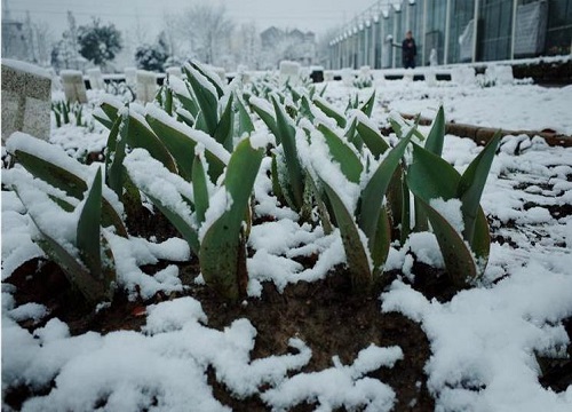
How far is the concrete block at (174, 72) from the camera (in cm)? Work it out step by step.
Edges: (165, 69), (182, 73)
Physical size ≈ 36.9 cm
Size in pixels = √((182 − 165)² + (73 − 69)²) = 17 px
Focal length ≈ 440 px
Distance = focal length × physical size ÷ size in pixels = 440 × 36.9 ÷ 17 = 955.1 cm
